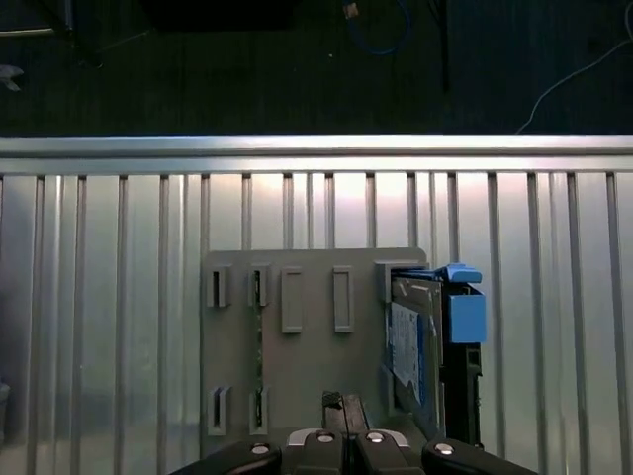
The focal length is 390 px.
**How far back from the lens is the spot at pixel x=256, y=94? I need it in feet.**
4.0

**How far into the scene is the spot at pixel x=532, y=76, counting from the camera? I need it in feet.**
4.1

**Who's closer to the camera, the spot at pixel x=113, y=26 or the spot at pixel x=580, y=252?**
spot at pixel x=580, y=252

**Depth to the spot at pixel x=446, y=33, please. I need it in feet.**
3.9

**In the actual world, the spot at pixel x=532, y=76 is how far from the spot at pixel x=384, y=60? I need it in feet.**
1.6

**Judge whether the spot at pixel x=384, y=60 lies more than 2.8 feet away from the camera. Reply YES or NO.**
YES.

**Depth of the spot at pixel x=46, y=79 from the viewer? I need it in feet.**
4.0

